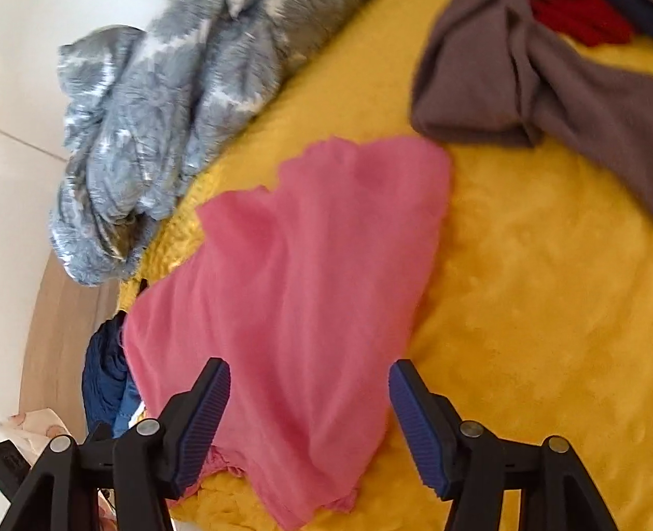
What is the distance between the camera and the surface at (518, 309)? Depth: 140mm.
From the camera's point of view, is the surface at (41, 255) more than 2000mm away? no
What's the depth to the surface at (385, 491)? About 152mm.
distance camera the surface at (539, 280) 135mm, roughly.
